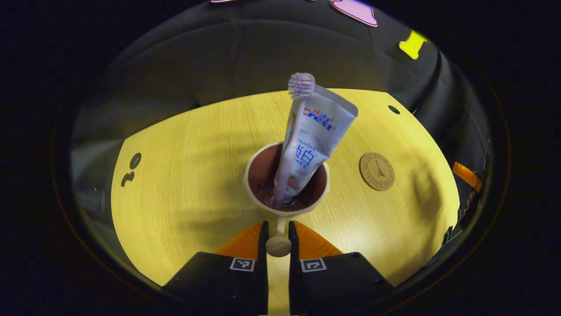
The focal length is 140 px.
shallower of the spot at pixel [305, 95] and the round brown coaster seen at [377, 171] = the spot at pixel [305, 95]
depth of the wooden desktop seen at [183, 184] = 20.4 centimetres
camera range to the white toothpaste tube seen at [317, 131] = 9.8 centimetres
the pale pink toothbrush seen at [294, 131] camera range = 10.1 centimetres
range to the spot at pixel [188, 198] = 19.2 centimetres
distant one of the spot at pixel [266, 163], the spot at pixel [211, 189] = the spot at pixel [211, 189]
the spot at pixel [379, 110] distance to camera = 34.5 centimetres
